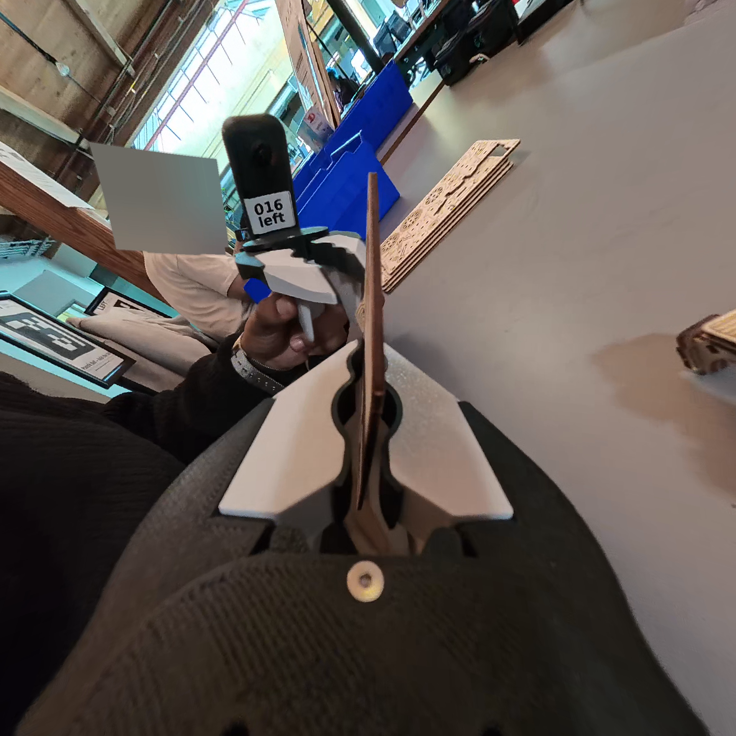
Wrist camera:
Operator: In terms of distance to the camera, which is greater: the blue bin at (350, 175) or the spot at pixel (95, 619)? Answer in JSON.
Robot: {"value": "blue bin at (350, 175)"}
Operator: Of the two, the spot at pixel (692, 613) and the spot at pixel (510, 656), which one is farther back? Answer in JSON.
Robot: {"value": "spot at pixel (692, 613)"}
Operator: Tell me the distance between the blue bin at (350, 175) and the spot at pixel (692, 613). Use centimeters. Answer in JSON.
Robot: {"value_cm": 51.4}
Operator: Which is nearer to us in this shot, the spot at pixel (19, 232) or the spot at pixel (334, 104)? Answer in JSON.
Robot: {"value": "spot at pixel (334, 104)"}
